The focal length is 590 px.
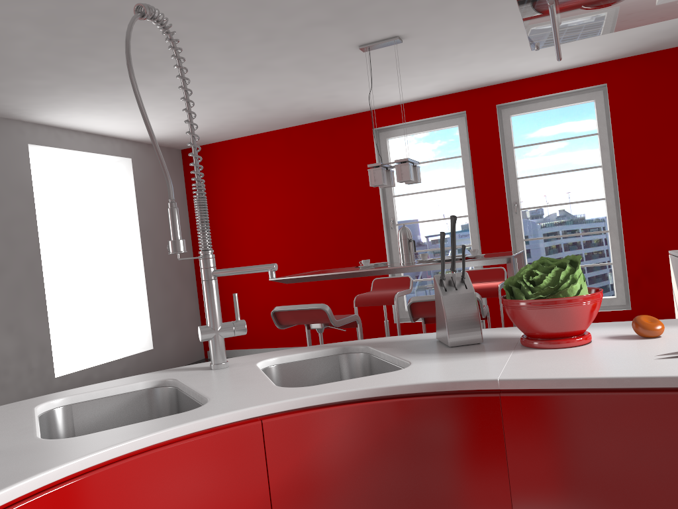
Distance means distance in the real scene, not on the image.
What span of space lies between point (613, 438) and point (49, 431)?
120 cm

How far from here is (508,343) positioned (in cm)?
144

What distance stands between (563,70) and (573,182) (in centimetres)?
106

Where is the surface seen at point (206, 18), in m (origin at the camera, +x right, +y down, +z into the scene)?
(-0.78, -1.40, 3.48)

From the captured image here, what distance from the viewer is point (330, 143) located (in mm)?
6497

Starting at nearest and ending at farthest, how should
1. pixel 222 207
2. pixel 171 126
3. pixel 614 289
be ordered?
pixel 614 289 < pixel 171 126 < pixel 222 207

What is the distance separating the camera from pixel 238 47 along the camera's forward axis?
13.1ft

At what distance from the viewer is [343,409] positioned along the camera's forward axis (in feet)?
3.77

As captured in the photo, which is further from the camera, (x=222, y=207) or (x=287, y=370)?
(x=222, y=207)

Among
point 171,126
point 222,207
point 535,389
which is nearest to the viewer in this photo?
point 535,389

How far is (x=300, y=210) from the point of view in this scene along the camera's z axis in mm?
6678

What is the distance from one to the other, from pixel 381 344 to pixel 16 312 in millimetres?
4388

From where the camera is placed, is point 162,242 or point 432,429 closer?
point 432,429

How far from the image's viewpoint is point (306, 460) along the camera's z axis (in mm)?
1132

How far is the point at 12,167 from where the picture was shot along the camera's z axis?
16.6 feet

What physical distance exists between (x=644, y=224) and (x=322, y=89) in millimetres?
3174

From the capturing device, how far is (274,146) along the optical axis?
6.77 m

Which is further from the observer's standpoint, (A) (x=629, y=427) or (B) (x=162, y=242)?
(B) (x=162, y=242)

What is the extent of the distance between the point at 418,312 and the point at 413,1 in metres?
1.88

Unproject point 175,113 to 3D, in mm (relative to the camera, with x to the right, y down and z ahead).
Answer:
(-1540, -1328, 5541)

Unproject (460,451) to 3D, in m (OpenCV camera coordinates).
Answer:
(0.23, 0.38, 1.13)

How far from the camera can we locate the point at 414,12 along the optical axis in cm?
373

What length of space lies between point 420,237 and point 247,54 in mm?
2893
